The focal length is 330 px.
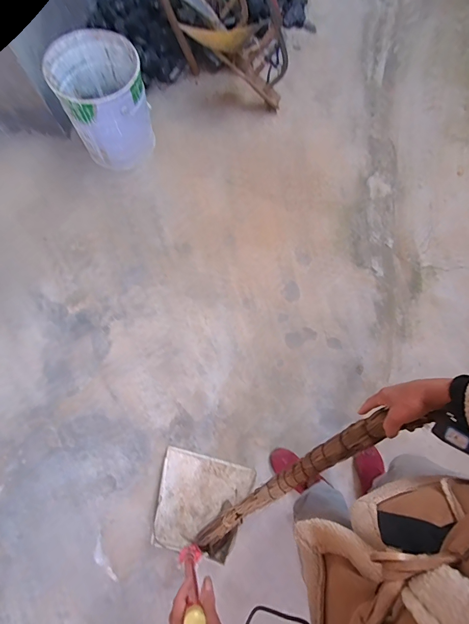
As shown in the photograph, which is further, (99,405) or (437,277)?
(437,277)

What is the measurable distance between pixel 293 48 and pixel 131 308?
1.275 meters

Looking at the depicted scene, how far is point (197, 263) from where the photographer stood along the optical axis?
117.2 centimetres

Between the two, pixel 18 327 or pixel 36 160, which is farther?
pixel 36 160

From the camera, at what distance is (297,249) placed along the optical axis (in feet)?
3.966

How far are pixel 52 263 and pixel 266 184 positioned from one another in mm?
819

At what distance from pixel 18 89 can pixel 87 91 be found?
0.212 metres

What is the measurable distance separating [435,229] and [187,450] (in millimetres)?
1175

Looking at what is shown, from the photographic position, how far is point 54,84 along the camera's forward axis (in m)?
1.043

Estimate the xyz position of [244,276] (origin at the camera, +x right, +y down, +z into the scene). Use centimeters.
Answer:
(3.7, -12.8, 118.5)

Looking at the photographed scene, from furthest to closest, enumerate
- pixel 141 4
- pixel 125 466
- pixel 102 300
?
pixel 141 4 → pixel 102 300 → pixel 125 466

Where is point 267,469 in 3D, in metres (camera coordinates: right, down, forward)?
(0.104, 0.490, 1.040)

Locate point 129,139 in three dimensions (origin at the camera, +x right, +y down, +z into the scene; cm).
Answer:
(-35.9, -59.1, 114.0)

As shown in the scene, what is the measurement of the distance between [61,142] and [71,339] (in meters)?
0.753

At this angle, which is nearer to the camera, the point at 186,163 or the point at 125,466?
the point at 125,466

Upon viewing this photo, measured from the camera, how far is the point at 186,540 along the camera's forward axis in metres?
0.967

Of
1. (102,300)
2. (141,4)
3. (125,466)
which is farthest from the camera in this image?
(141,4)

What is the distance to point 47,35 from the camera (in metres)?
1.095

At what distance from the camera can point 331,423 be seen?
1091 mm

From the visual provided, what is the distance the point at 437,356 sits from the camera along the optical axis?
3.690 feet

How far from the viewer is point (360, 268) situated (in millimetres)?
1214

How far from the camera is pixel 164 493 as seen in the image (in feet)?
3.305

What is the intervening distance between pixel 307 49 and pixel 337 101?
0.278 metres
